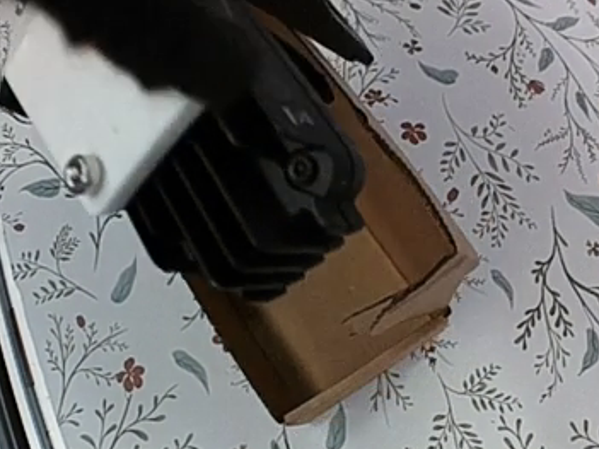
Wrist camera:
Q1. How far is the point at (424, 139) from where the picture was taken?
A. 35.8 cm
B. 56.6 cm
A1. A

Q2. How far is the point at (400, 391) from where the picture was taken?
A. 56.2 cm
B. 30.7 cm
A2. B

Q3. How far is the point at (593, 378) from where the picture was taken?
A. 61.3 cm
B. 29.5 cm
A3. B

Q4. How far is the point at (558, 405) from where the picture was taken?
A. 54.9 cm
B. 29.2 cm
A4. B

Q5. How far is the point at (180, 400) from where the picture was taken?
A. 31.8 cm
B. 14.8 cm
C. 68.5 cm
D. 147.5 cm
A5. A

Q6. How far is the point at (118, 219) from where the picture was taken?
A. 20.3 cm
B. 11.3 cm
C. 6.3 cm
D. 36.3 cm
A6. D

